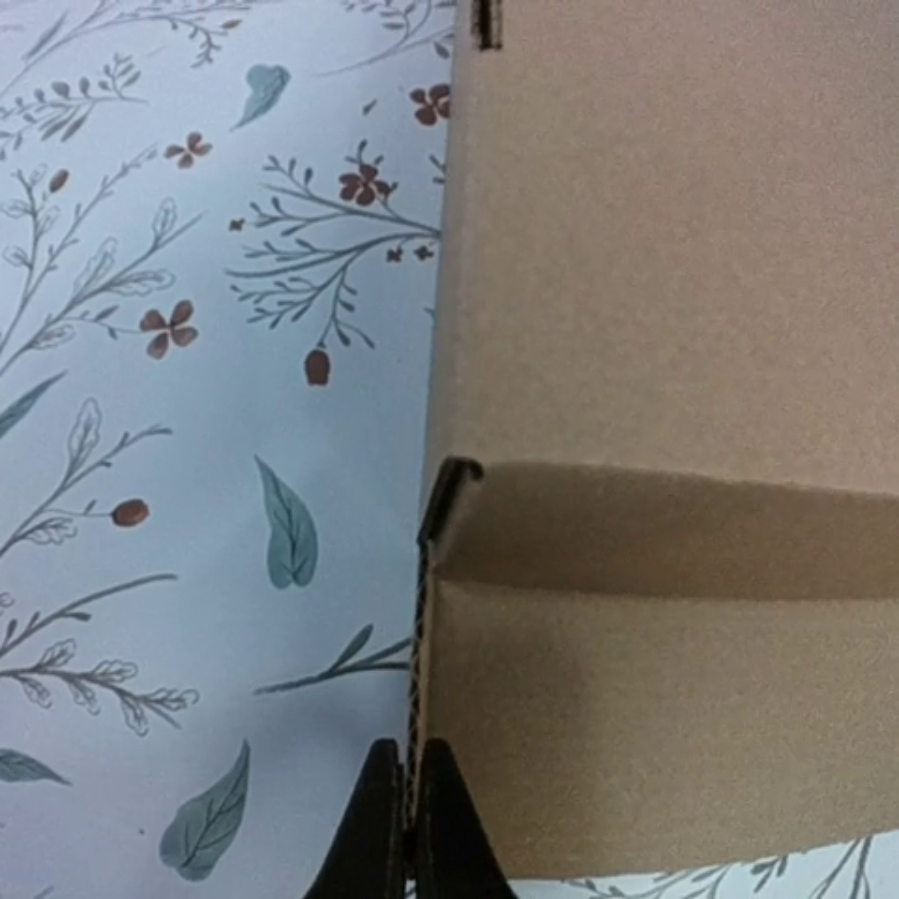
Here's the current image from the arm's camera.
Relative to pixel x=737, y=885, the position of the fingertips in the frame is higher.
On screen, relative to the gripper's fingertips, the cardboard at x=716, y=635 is higher.
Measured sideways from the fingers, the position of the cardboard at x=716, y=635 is 2.3 in to the right.
